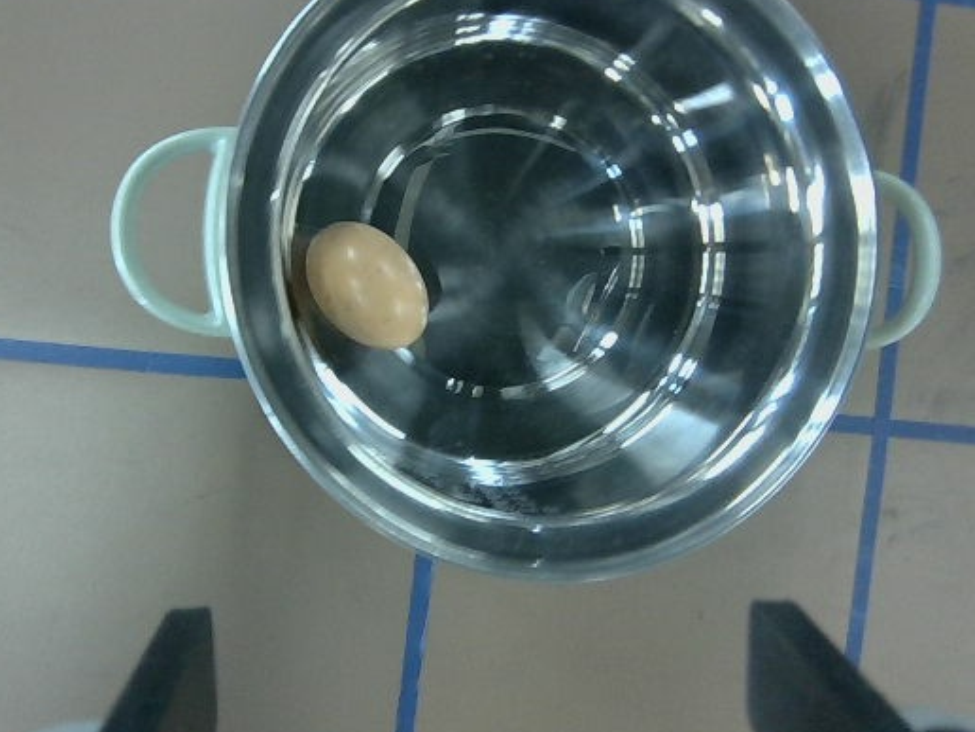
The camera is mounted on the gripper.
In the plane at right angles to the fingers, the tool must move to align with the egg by 3 cm to the left and 5 cm up.
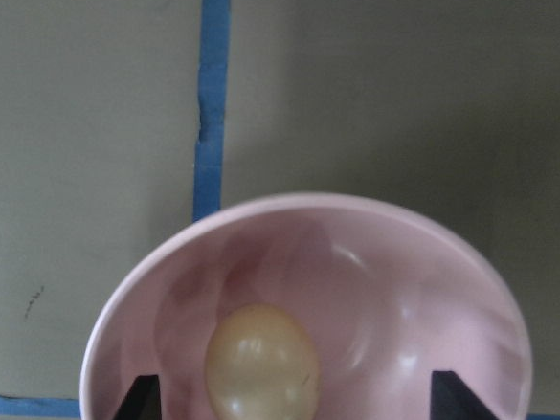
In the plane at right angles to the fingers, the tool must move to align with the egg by 1 cm to the left and 1 cm up.
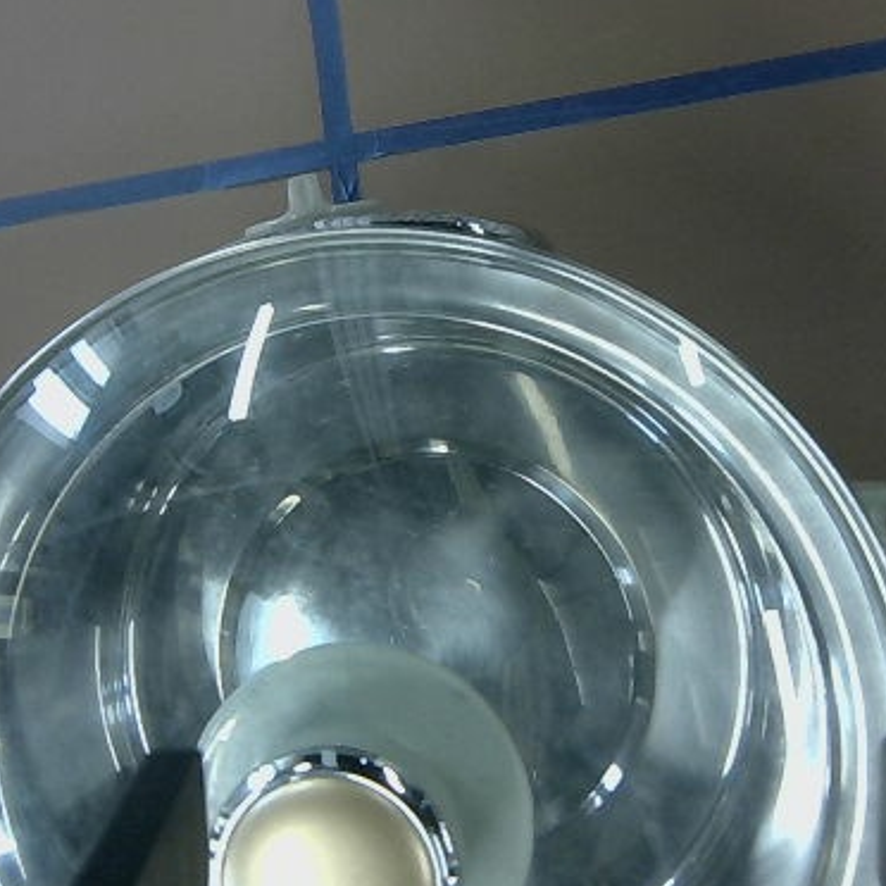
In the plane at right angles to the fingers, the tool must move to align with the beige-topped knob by 3 cm to the left and 3 cm down.
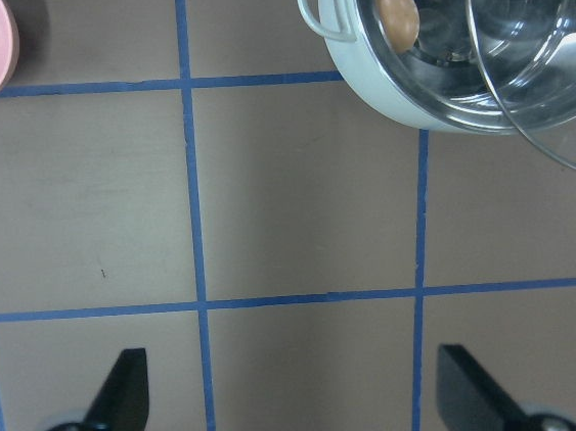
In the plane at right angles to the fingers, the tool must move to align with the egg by 10 cm to the right and 18 cm up.
